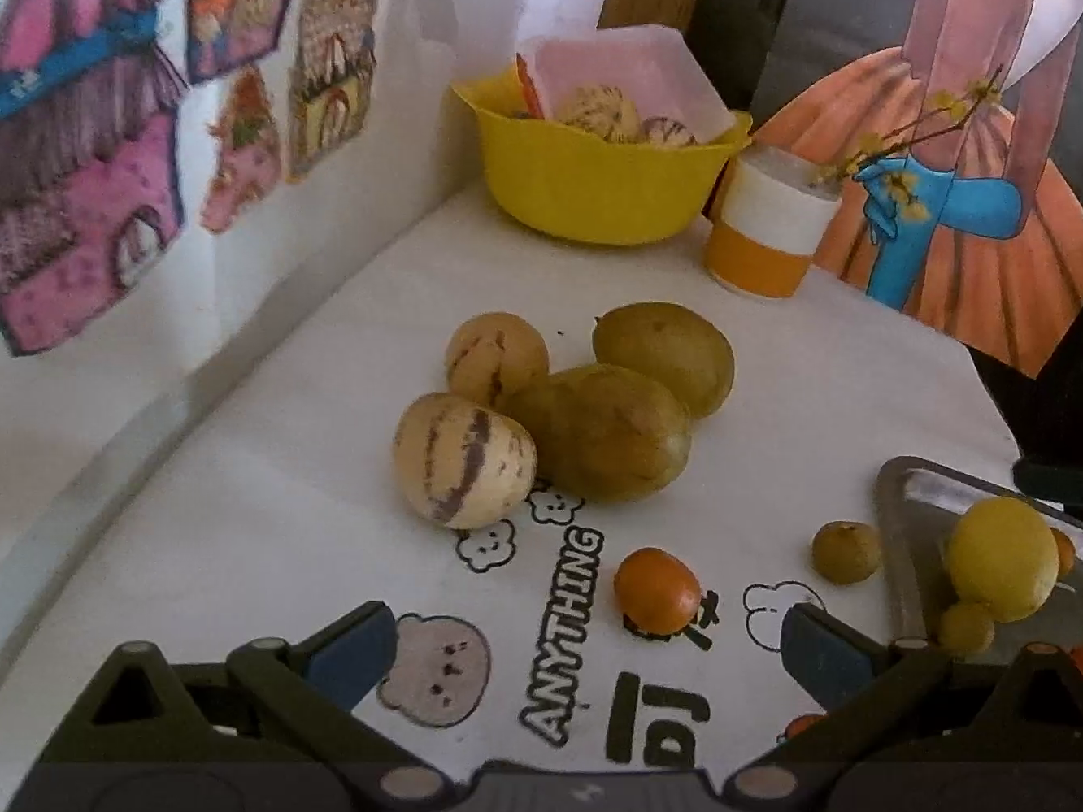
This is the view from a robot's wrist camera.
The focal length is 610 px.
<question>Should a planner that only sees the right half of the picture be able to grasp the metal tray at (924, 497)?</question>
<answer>yes</answer>
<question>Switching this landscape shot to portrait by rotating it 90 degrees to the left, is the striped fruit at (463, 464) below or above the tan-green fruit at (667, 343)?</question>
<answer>below</answer>
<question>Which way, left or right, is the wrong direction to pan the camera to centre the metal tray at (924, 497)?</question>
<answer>left</answer>
